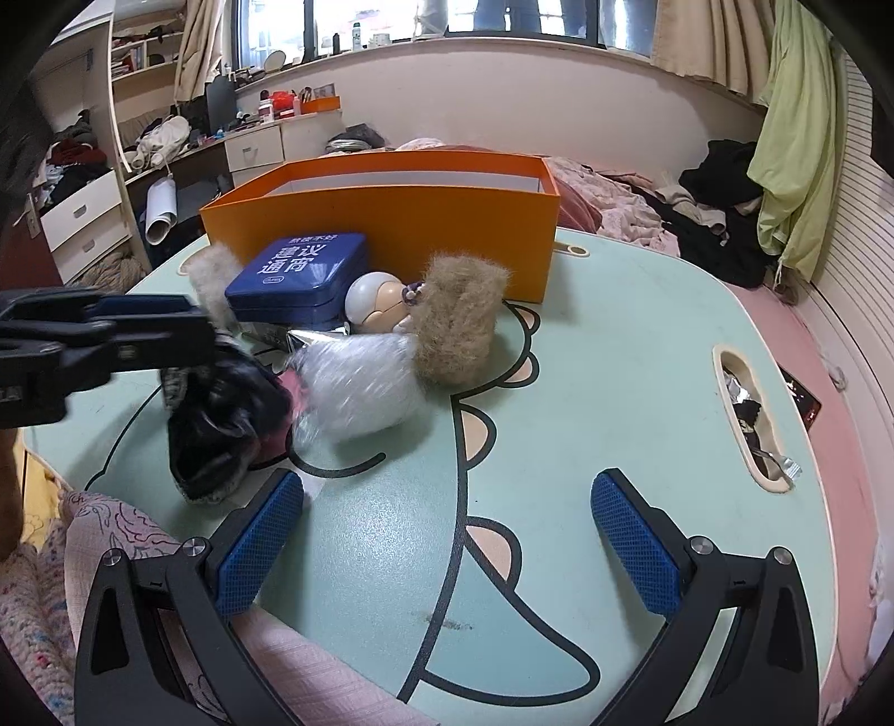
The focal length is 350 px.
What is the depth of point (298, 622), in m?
0.08
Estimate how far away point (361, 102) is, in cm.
115.3
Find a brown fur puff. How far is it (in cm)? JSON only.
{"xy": [454, 316], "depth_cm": 13.3}
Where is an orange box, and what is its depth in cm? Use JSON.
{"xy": [489, 205], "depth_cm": 15.5}
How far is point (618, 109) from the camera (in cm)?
88.0
